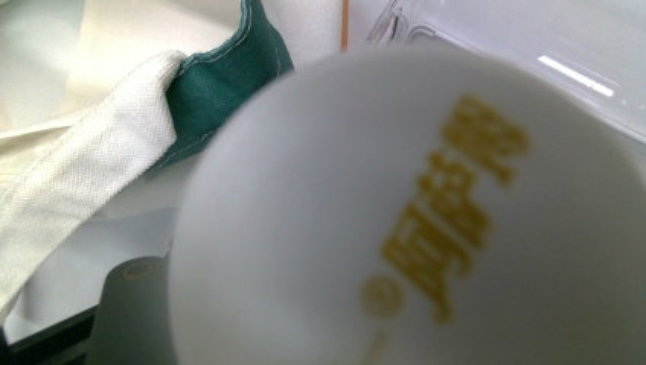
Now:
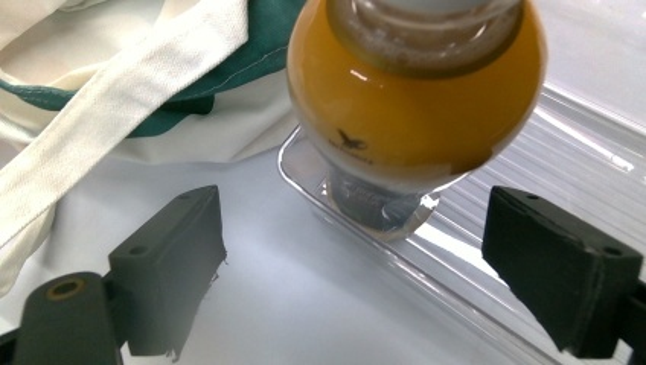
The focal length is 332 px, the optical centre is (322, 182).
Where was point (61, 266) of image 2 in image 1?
[44, 318]
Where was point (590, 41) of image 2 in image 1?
[593, 23]
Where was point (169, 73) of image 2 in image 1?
[92, 184]
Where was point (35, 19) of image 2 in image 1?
out of view
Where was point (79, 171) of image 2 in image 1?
[25, 272]
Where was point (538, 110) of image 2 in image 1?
hidden
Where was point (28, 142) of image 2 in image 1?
out of view
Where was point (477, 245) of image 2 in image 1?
hidden
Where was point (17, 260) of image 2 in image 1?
out of view
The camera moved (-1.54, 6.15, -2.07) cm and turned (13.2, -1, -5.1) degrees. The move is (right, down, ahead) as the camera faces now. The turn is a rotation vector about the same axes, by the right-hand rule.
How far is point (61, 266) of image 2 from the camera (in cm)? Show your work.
In image 1: (44, 318)
Lens distortion: small
Without the rotation = (44, 318) rotated by (-13.2, 1, 5.1) degrees = (5, 386)
Disparity in y = 386 - 266 = 120 px
Pixels from centre = 386 - 182 = 204 px
Depth = (focal length · move down - pixels from centre · move ahead) / disparity = (332 · 6.15 - 204 · (-2.07)) / 120 = (2041.8 - (-422.28)) / 120 = 2464.08 / 120 = 20.5 cm
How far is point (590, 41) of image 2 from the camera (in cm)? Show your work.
In image 1: (593, 23)
Lens distortion: small
Without the rotation = (593, 23) rotated by (-13.2, 1, 5.1) degrees = (592, 130)
Disparity in y = 130 - 41 = 89 px
Pixels from centre = 130 - 182 = -52 px
Depth = (focal length · move down - pixels from centre · move ahead) / disparity = (332 · 6.15 - (-52) · (-2.07)) / 89 = (2041.8 - 107.64) / 89 = 1934.16 / 89 = 21.7 cm
